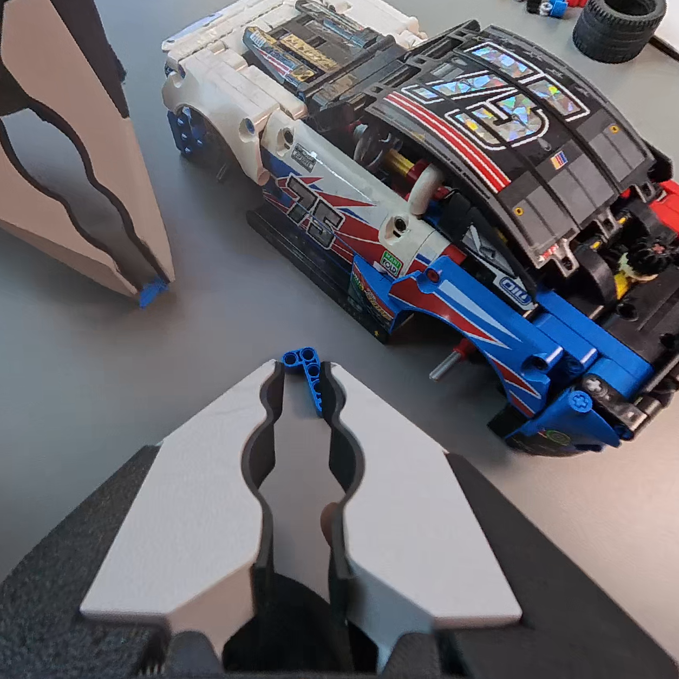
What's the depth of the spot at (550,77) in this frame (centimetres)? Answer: 18.3
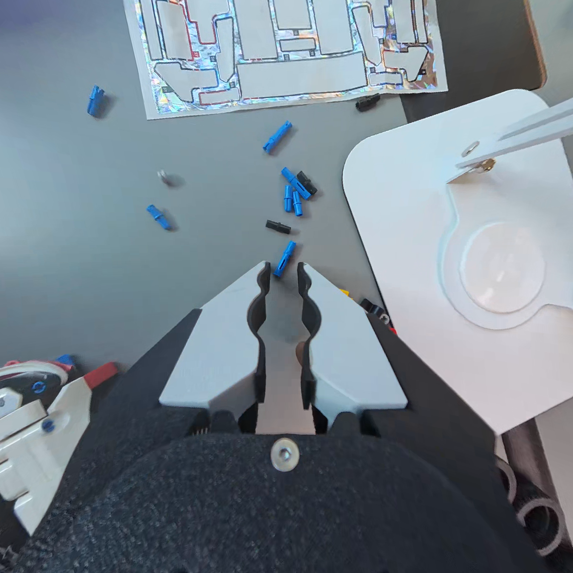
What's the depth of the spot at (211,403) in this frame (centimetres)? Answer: 6.3
